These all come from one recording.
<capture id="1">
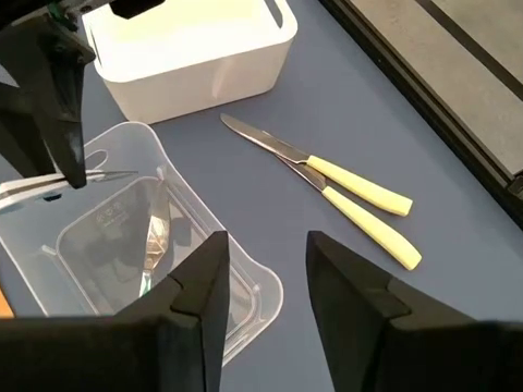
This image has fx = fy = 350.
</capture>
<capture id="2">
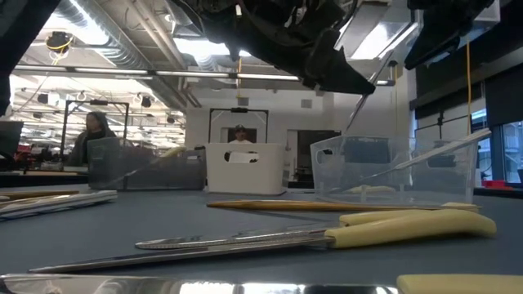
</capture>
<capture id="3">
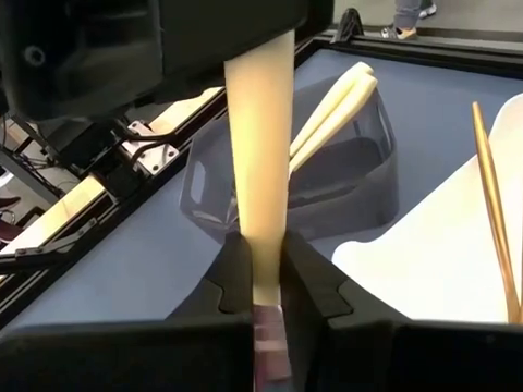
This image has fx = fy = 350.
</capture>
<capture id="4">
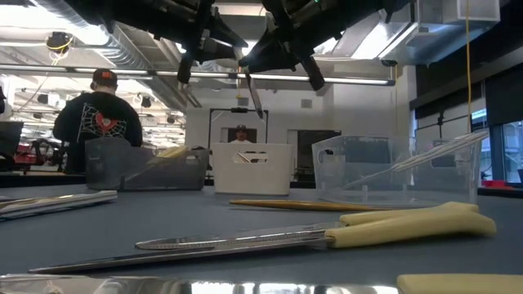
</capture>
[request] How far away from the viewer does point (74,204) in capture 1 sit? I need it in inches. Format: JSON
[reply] {"answer_in": 13.2}
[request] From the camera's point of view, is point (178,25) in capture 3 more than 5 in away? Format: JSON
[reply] {"answer": false}
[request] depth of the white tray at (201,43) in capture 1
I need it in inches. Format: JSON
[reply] {"answer_in": 16.9}
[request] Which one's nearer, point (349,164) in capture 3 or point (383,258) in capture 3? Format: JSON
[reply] {"answer": "point (383,258) in capture 3"}
